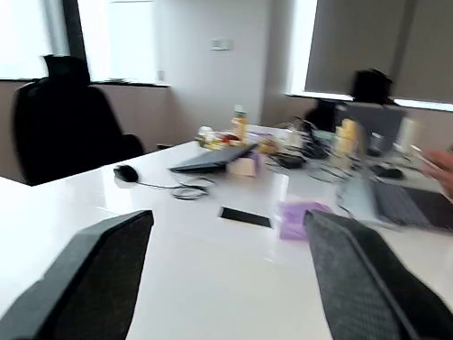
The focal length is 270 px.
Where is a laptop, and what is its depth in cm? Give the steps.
Position in the image: (218, 160)
Edge pixels: (170, 169), (244, 155)
Size in pixels = √((244 − 170)² + (169 − 155)²) = 75 px
True size ≈ 24.5 cm
Distance from the camera = focal length × true size / size in pixels = 270 × 24.5 / 75 = 88.2 cm
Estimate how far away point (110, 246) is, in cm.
7.4
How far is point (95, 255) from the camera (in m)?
0.068
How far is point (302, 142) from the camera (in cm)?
133.2
